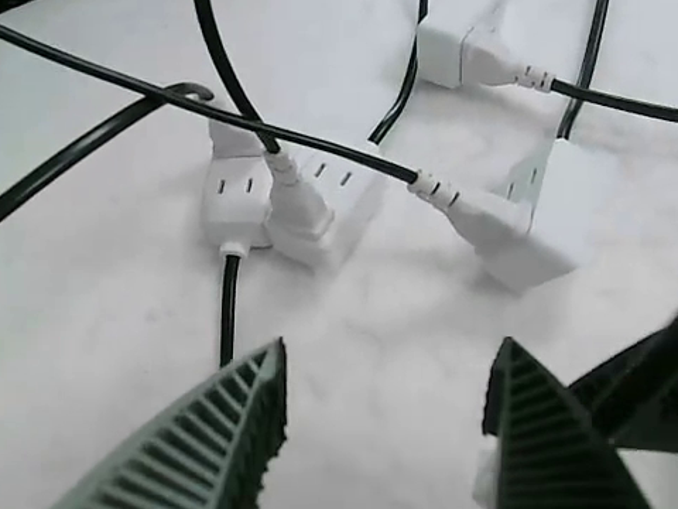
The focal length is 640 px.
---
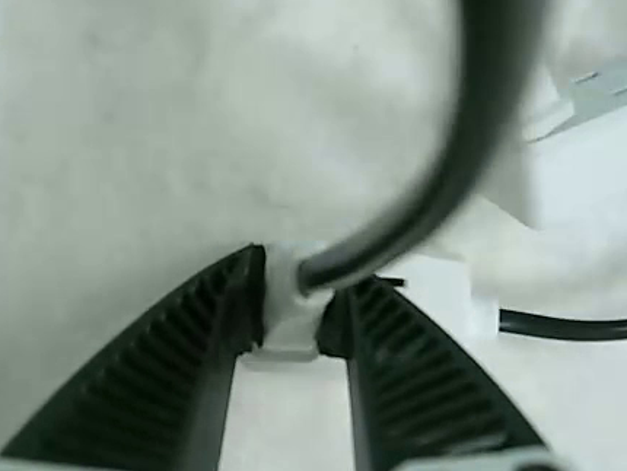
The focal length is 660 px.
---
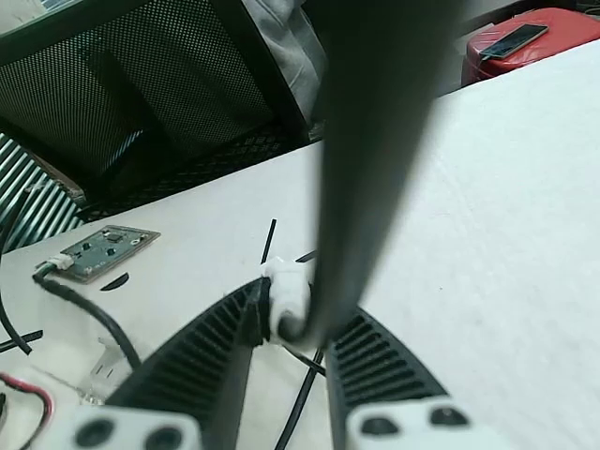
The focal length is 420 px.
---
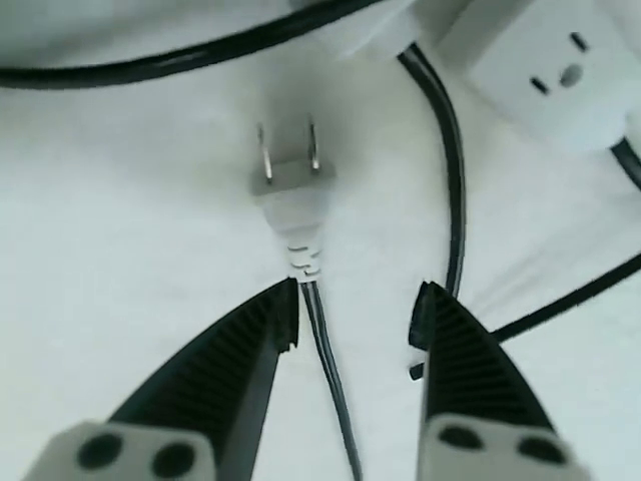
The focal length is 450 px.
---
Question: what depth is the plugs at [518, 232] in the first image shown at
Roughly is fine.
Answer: 210 mm.

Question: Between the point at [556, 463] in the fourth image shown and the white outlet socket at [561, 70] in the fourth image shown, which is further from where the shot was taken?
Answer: The white outlet socket at [561, 70] in the fourth image shown.

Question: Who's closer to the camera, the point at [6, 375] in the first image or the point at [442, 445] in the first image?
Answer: The point at [442, 445] in the first image.

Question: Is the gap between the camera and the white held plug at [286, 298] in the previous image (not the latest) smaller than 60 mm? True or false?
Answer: False.

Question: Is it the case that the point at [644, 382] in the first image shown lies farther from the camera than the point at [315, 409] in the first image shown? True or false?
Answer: False.

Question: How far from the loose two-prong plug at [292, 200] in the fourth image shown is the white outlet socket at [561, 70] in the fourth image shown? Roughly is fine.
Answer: 80 mm.

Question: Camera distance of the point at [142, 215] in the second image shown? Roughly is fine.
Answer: 154 mm.

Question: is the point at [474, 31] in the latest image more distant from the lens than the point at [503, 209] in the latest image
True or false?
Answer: False.

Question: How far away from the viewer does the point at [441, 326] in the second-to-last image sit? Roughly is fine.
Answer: 251 mm.

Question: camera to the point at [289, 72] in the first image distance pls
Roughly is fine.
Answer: 324 mm.

